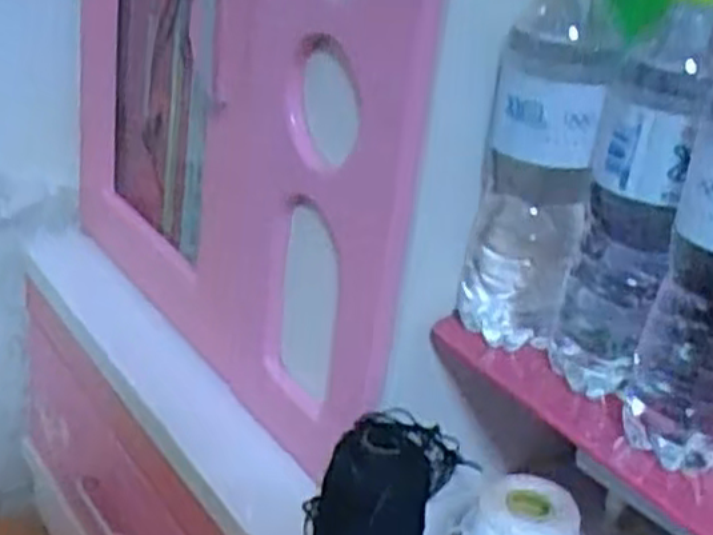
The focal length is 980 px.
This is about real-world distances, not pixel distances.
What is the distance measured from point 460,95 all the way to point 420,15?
0.148 meters

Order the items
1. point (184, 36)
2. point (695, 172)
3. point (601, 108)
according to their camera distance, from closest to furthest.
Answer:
1. point (695, 172)
2. point (601, 108)
3. point (184, 36)

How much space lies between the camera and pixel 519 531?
0.520 metres

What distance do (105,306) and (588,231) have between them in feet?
1.607

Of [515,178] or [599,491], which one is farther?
[599,491]

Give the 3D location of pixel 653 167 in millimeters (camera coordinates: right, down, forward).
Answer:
(141, -47, 469)

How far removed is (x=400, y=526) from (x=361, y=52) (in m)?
0.402

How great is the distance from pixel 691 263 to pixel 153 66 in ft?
1.934

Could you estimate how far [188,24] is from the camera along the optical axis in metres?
0.810

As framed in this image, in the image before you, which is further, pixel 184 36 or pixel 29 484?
pixel 29 484

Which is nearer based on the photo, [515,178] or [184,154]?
[515,178]

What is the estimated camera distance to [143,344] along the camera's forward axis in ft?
2.697

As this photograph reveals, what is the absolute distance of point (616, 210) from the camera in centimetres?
49.5

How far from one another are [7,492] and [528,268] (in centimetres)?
71.9

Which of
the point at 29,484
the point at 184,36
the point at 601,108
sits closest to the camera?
the point at 601,108

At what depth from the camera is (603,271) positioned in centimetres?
51.1

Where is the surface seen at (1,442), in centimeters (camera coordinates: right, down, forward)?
(-37.4, 18.4, 103.2)

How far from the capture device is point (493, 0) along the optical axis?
0.609 m

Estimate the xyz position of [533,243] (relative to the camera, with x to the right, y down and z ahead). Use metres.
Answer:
(0.095, -0.013, 0.530)

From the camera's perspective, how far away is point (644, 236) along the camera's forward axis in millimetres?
487

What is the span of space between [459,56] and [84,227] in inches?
15.24

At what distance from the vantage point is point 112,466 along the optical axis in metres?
0.885

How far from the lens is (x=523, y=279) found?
0.542 meters
